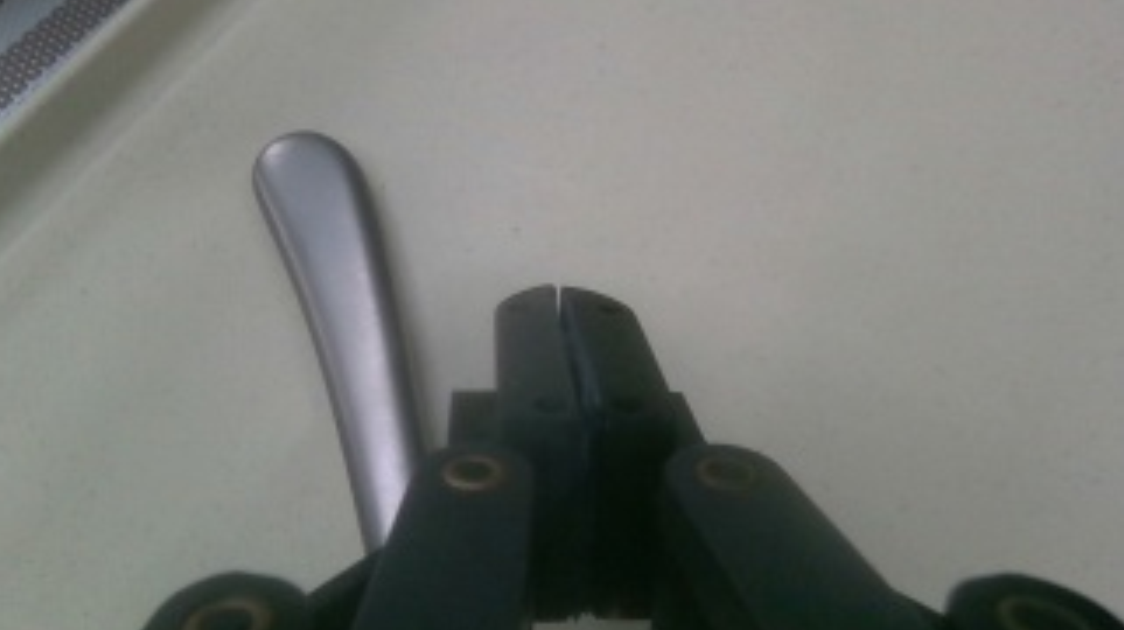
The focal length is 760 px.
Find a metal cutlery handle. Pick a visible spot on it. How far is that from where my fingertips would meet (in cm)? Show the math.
Where the fingertips would meet: pixel (548, 355), depth ≈ 11.4 cm
Metal cutlery handle: pixel (341, 285), depth ≈ 13.0 cm
Ahead = object depth - fingertip depth = 13.0 - 11.4 = 1.6 cm
Right of the fingertips ≈ -3.4 cm
Down from the fingertips ≈ -1.1 cm
Distance = √(ahead² + right² + down²) = √(1.6² + (-3.4)² + (-1.1)²) = 3.9 cm
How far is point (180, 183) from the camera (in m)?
0.138
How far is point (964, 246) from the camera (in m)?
0.130
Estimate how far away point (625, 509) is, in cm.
7.8
